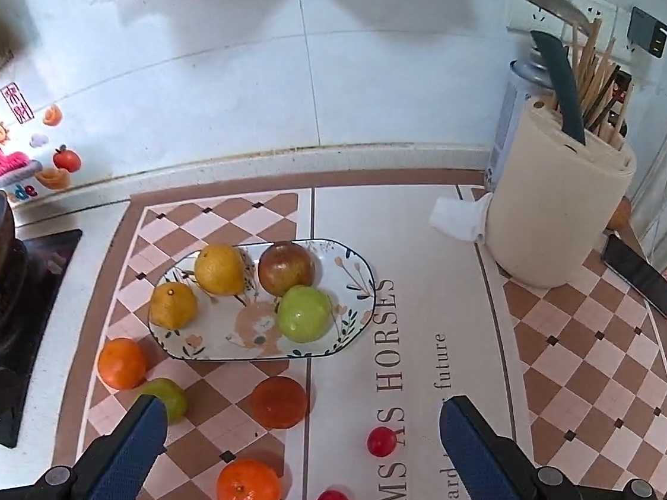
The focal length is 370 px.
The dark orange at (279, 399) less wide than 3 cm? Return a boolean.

false

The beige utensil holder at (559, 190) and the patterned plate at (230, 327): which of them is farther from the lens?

the patterned plate

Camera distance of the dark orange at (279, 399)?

approx. 33 cm

